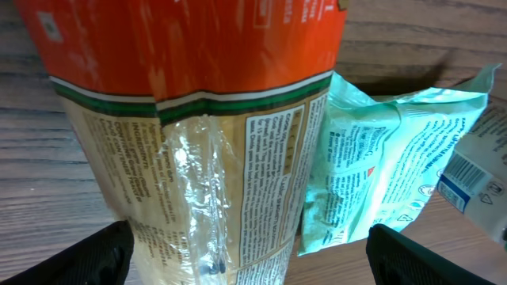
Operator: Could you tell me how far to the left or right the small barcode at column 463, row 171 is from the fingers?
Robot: Right: 9.9 cm
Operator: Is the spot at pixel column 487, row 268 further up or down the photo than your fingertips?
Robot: Down
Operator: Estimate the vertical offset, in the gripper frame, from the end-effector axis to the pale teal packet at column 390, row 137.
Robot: Up: 2.8 cm
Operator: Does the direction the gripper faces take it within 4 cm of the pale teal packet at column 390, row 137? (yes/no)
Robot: No
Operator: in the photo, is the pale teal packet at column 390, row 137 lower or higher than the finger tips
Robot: Higher
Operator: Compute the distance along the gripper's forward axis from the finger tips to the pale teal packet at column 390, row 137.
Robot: 2.7 cm
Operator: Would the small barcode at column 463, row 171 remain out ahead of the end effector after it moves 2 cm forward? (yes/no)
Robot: Yes
